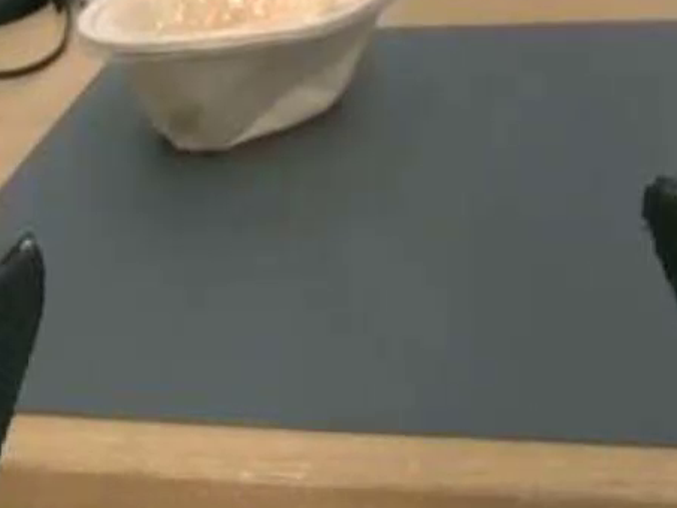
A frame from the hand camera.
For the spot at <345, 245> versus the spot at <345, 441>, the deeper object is the spot at <345, 245>.
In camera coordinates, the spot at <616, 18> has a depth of 58.5 cm.
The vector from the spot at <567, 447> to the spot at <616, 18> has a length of 42.6 cm.
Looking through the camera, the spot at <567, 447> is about 23.2 cm away.
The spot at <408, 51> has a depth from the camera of 54.7 cm.
